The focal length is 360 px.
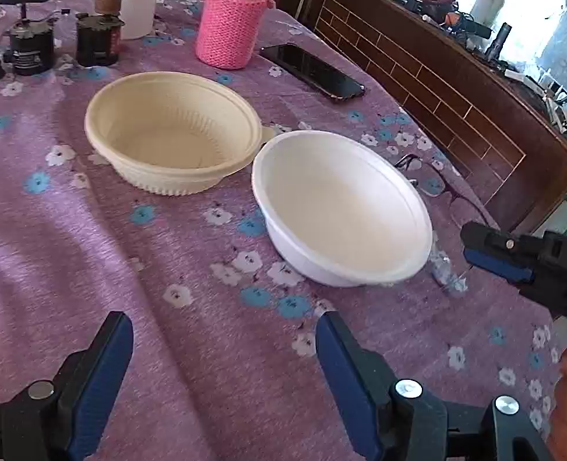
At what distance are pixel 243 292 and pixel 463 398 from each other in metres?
0.207

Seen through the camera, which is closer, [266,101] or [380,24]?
[266,101]

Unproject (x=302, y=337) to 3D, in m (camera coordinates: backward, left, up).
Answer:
(-0.242, -0.015, -0.074)

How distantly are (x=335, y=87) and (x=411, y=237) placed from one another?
287mm

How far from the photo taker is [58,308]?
0.620ft

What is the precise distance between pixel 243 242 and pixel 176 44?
1.164ft

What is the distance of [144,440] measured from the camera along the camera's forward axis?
162mm

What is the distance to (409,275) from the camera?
237 mm

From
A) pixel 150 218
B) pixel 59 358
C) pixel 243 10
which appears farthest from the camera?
pixel 243 10

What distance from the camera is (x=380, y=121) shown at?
0.480 meters

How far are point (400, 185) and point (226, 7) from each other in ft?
0.960

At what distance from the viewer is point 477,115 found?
2.877ft

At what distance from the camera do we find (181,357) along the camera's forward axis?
8.06 inches

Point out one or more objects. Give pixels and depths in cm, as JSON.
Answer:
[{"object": "white bowl", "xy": [340, 207], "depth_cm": 31.9}, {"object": "phone", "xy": [310, 70], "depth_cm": 49.5}, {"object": "pink thermos", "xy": [236, 3], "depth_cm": 36.8}, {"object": "cream ribbed bowl", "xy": [172, 131], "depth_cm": 32.6}]

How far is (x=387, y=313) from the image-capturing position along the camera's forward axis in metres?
0.280

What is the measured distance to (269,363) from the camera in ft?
0.723

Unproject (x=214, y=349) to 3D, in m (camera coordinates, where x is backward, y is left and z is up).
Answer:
(-0.214, 0.042, -0.075)

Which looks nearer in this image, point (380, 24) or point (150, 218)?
point (150, 218)
